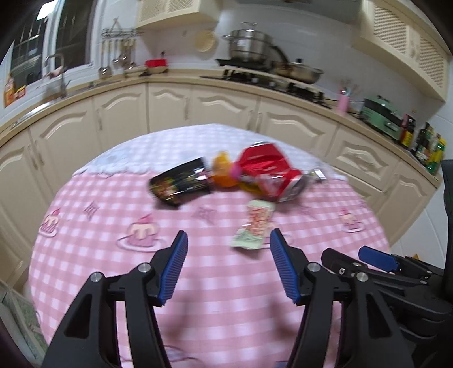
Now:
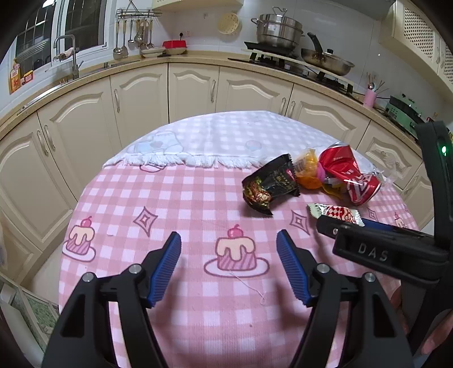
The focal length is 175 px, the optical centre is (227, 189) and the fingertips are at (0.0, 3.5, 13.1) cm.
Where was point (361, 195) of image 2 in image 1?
[275, 189]
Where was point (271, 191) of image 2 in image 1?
[177, 188]
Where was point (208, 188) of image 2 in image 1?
[136, 188]
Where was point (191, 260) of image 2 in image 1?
[111, 236]
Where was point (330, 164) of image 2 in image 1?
[246, 163]
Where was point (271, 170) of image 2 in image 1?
[181, 171]
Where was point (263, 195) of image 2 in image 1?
[169, 191]
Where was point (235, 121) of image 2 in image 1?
[180, 135]
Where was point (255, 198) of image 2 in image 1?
[162, 194]
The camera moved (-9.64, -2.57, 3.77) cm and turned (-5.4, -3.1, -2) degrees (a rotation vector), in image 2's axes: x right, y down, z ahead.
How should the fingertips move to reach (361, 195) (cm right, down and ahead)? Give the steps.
Same point in image 1: (275, 189)
Lens distortion: too large to triangulate
Depth ≈ 17.1 cm
Right of the camera ≈ 16.7 cm
Down from the camera ≈ 0.8 cm
From the fingertips = (right, down, depth) − fingertips = (16.7, 0.8, 17.1) − (0.0, 3.5, 13.1) = (16.7, -2.7, 4.0) cm
Is that point where the fingertips would close? no
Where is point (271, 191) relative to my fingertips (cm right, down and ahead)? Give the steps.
Same point in image 1: (177, 188)
Lens distortion: small
Without the rotation = (177, 188) rotated by (5.4, 3.1, 2) degrees = (187, 170)
Parallax in x = 187 − 271 = -84 px
Pixels from centre = 187 − 227 = -40 px
Depth = (focal length × move right − pixels from centre × move ahead) ÷ parallax = (175 × (-9.64) − (-40) × 3.77) ÷ (-84) = (-1687 − (-150.8)) ÷ (-84) = -1536.2 ÷ (-84) = 18.3 cm
Right of the camera = (x − centre x) × depth ÷ focal length = (271 − 227) × 18.3 ÷ 175 = 4.6 cm
Down from the camera = (y − centre y) × depth ÷ focal length = (191 − 189) × 18.3 ÷ 175 = 0.2 cm
From the fingertips = (right, down, depth) − fingertips = (4.6, 0.2, 18.3) − (0.0, 3.5, 13.1) = (4.6, -3.3, 5.2) cm
Is that point where the fingertips would close? no
